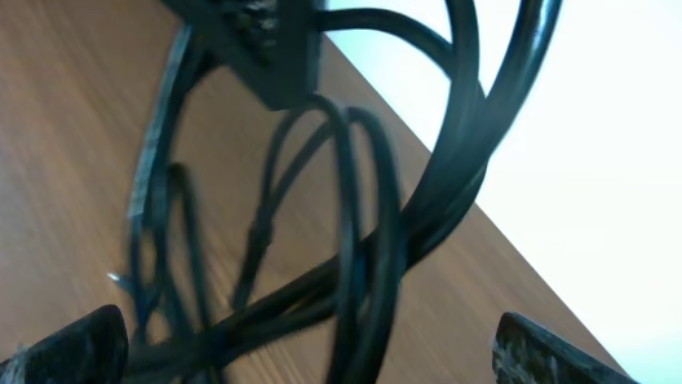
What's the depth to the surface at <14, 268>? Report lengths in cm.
Depth: 36.5 centimeters.

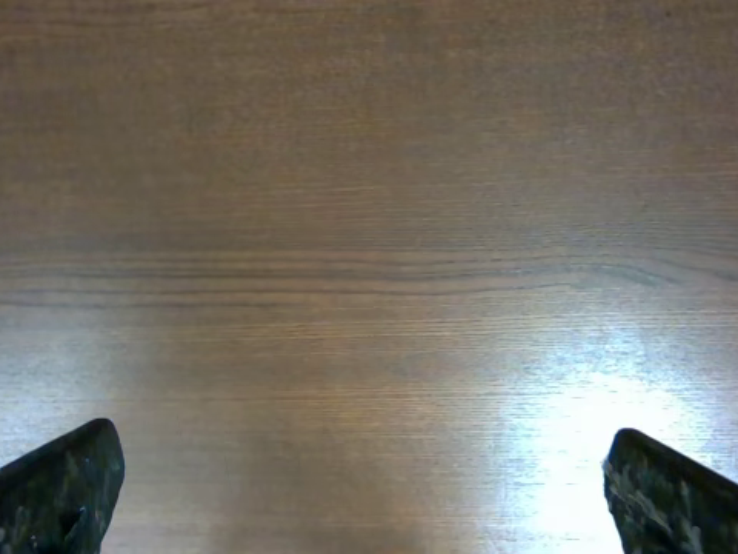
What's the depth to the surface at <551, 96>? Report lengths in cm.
Depth: 28.1 centimeters.

